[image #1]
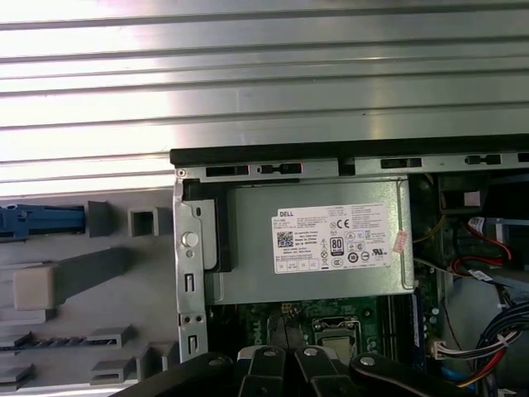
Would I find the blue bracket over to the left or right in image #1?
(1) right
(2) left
2
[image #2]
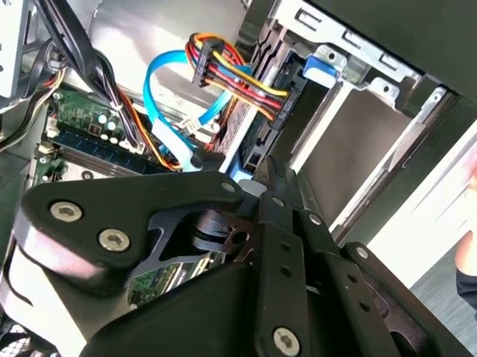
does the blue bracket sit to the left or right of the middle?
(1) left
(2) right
2
